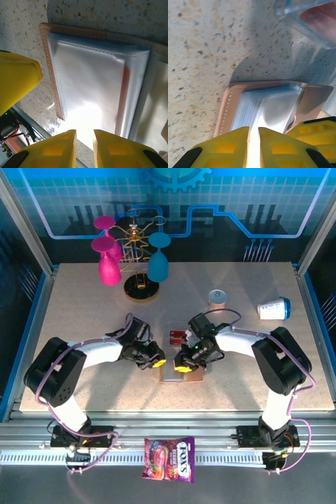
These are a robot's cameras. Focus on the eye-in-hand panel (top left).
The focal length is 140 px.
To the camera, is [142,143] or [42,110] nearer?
[142,143]

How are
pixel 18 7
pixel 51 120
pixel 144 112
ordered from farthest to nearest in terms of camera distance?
1. pixel 51 120
2. pixel 18 7
3. pixel 144 112

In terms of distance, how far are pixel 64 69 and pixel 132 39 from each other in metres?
0.05

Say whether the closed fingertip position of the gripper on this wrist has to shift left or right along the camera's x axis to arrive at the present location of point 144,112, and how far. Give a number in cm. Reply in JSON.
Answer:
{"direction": "right", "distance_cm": 3.6}

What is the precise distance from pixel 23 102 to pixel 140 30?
259 mm

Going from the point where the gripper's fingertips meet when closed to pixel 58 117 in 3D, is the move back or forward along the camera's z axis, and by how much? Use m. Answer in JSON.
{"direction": "forward", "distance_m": 0.083}

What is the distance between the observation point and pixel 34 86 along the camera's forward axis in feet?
0.31

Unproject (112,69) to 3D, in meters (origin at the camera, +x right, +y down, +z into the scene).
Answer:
(0.014, -0.007, 0.068)

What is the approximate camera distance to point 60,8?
0.09 metres

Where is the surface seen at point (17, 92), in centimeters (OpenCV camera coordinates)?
(-4.2, 0.6, 8.5)

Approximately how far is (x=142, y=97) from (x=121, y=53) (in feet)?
0.10

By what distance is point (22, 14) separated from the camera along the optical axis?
121mm

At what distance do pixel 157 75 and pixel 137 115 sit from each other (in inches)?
1.20

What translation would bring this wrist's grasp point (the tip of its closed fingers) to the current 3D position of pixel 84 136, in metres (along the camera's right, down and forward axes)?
(0.000, 0.014, 0.035)

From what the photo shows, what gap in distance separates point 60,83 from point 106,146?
0.06m

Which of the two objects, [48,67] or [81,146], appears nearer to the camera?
[48,67]

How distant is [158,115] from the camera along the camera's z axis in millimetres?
76

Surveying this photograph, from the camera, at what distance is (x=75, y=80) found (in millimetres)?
93

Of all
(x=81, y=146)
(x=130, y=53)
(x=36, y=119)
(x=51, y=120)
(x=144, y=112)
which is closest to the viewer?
(x=130, y=53)

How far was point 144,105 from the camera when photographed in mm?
80

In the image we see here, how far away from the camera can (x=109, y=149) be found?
0.07 metres

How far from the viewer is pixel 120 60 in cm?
6.3

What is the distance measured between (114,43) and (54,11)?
0.168 feet

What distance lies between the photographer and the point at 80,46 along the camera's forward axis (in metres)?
0.08

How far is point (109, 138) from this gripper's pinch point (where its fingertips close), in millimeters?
23

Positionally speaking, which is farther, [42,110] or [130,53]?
[42,110]

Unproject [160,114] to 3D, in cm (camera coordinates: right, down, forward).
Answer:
(4.2, 1.7, 7.5)
